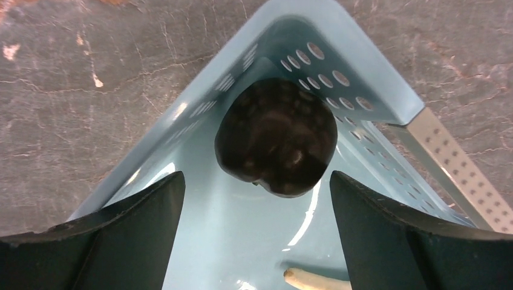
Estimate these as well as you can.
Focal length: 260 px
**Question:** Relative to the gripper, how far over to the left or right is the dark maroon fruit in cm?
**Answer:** Right by 1cm.

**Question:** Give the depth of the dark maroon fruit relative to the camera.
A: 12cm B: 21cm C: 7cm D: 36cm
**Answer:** A

